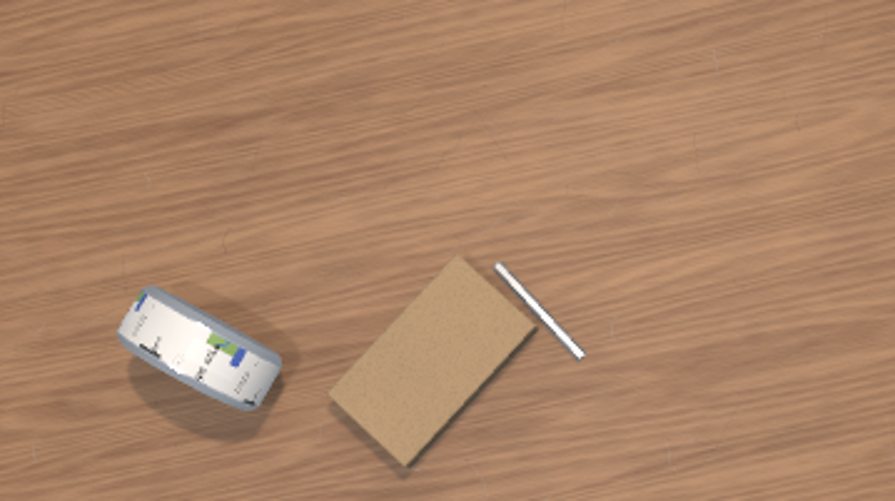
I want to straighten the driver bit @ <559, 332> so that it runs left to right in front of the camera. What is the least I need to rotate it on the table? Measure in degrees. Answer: 48
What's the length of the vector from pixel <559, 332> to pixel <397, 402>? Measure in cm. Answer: 10.1
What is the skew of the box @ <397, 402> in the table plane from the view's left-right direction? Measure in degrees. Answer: 47
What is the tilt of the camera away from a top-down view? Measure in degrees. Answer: 13
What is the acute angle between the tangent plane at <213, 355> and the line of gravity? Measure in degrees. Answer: 62
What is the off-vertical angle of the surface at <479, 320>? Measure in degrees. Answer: 90
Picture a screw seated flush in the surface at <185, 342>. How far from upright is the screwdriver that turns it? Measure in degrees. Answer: 7
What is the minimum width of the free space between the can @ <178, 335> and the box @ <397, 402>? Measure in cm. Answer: 2.8
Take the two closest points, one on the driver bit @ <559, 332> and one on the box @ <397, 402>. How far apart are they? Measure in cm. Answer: 0.5
